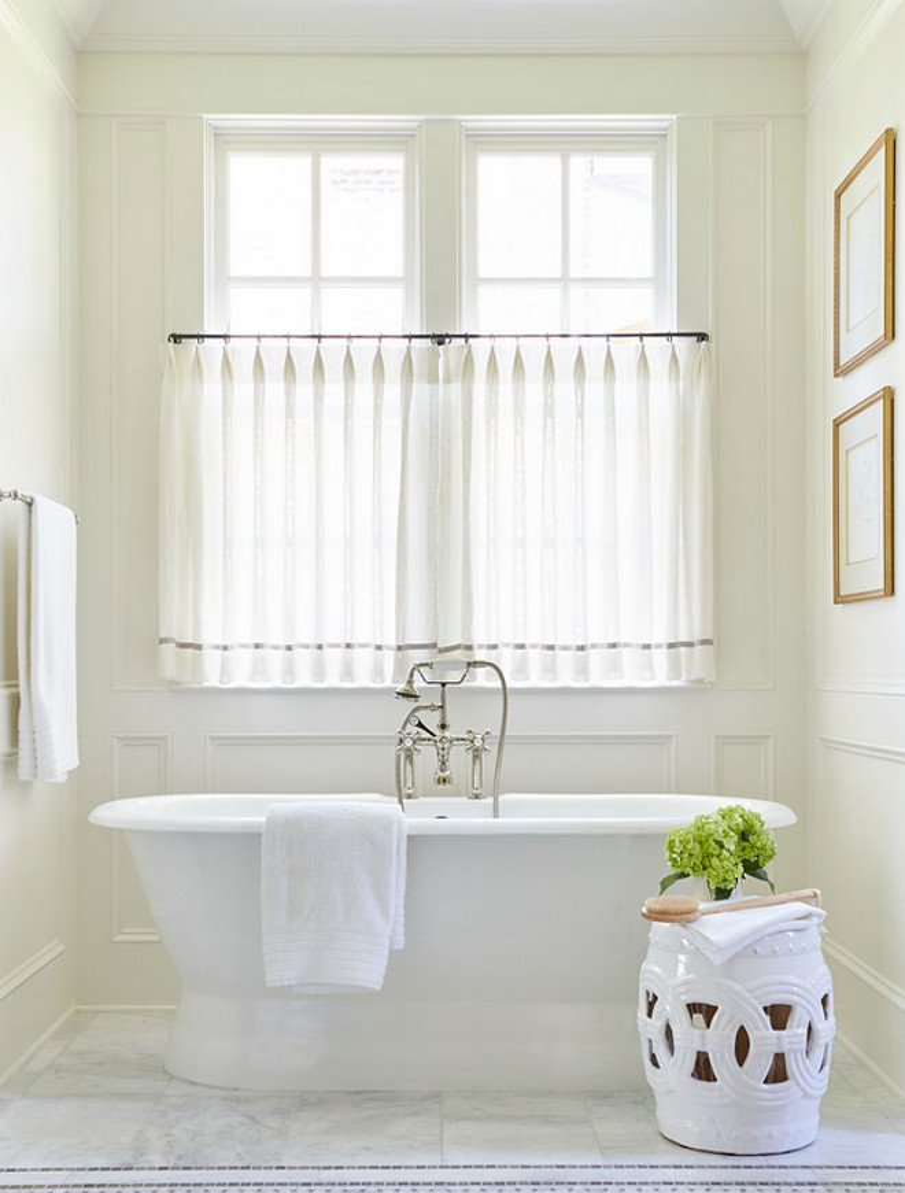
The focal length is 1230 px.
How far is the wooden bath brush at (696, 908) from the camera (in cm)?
254.5
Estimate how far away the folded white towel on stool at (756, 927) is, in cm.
251.0
